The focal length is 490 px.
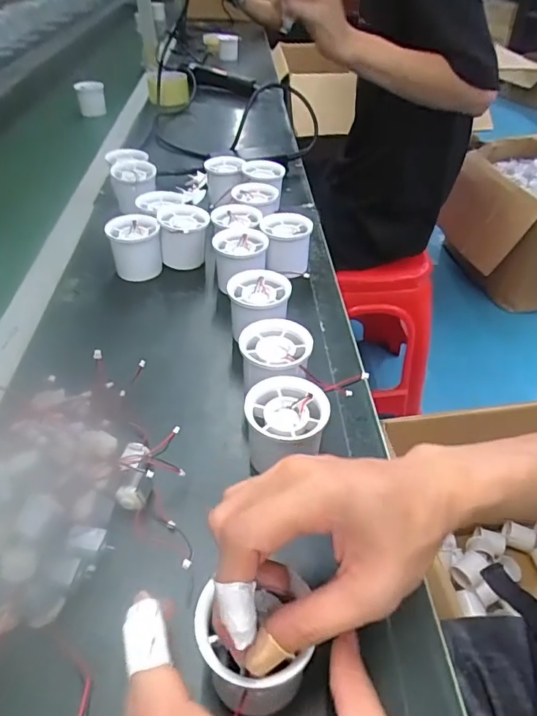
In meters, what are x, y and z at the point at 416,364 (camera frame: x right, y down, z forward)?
(0.374, 0.018, 1.229)

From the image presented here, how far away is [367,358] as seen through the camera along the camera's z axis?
1568 millimetres

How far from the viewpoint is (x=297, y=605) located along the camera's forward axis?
0.691ft

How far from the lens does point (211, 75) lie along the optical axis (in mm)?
1100

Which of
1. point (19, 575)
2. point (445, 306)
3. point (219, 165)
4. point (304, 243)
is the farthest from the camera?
point (445, 306)

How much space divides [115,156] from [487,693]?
2.400 ft

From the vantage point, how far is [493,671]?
381 millimetres

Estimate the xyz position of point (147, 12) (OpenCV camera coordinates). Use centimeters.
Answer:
(-30.4, -86.6, 122.3)

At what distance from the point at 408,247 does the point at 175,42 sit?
0.89 metres

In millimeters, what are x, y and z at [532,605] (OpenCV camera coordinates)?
(238, 224, 440)

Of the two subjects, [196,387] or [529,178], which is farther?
[529,178]

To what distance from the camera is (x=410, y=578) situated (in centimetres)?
21.4

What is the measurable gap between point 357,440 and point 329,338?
0.388 feet

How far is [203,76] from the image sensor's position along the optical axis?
1105mm

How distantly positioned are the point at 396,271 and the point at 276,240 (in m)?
0.62

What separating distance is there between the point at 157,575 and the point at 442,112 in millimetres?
772

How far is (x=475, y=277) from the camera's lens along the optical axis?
5.599ft

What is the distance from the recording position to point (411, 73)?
69.9 centimetres

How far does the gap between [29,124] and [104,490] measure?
87.9cm

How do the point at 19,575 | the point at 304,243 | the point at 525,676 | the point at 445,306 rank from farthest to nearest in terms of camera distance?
the point at 445,306
the point at 304,243
the point at 525,676
the point at 19,575

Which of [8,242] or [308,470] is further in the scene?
[8,242]

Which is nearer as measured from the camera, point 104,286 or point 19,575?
point 19,575

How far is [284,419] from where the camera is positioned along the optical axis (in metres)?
0.33
